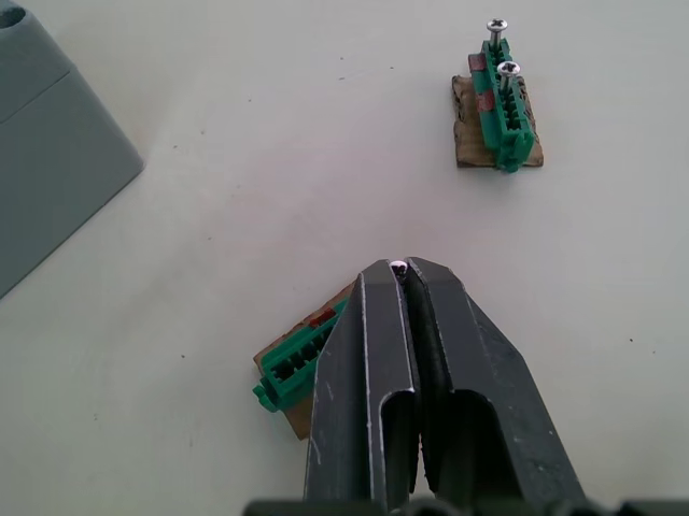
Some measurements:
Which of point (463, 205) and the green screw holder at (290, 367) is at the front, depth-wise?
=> The green screw holder at (290, 367).
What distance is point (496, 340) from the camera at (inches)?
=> 2.7 in.
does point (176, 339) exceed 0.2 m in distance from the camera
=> Nope.
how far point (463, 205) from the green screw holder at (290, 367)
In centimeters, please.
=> 7.4 cm.
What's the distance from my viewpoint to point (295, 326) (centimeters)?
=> 11.8 cm.
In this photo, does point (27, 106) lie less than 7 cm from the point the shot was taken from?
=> Nope.
